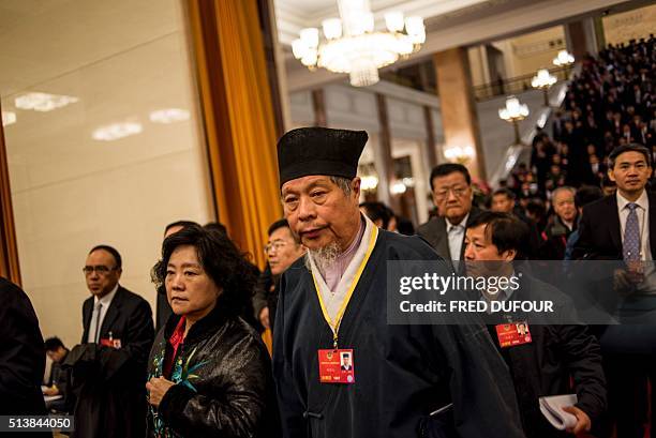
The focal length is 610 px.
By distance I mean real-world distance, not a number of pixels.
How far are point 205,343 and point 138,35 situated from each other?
3.44 m

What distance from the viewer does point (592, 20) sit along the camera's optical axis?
170 inches

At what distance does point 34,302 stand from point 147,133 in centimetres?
146

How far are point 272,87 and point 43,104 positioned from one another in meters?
1.77

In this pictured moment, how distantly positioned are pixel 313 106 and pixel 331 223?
11.5 meters

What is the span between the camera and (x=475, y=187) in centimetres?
580

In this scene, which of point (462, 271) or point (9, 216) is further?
point (9, 216)

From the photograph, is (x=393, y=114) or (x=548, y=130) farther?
(x=393, y=114)

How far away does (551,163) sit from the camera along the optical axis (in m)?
5.04

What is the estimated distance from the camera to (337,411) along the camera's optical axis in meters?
1.45

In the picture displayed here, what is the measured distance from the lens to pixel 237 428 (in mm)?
1745

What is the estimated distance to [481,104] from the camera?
11.2 meters

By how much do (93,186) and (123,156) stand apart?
346 millimetres

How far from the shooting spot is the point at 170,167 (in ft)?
15.1

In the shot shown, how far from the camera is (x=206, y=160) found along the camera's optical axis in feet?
15.1

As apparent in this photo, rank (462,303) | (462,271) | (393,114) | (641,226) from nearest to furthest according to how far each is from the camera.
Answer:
(462,303) → (462,271) → (641,226) → (393,114)

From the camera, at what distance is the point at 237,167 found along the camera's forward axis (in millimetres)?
4660

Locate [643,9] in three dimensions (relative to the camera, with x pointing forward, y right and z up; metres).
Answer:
(3.64, 1.88, 1.25)

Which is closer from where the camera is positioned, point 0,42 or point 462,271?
point 462,271

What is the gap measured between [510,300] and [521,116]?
25.5 ft

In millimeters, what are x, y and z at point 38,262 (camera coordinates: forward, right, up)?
(4242, -2013, -305)

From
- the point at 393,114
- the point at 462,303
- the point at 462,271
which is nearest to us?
the point at 462,303

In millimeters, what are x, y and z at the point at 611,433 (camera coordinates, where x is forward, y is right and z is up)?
(2871, 1332, -1007)
